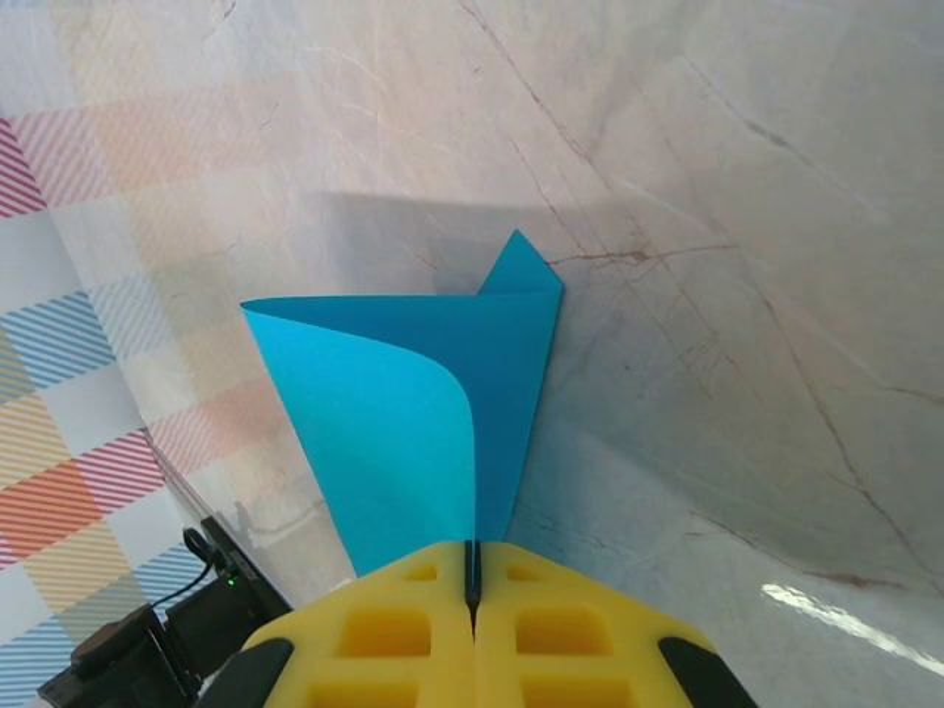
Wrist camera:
[request] how far do the fingers have to go forward to get to the paper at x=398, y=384
Use centimetres. Roughly is fine.
[reply] The paper: 3 cm.
[request] Report the horizontal and vertical correction that brings the gripper in line with the paper. Use centimetres. Roughly is fine.
[reply] Go 1 cm to the left and 2 cm up.
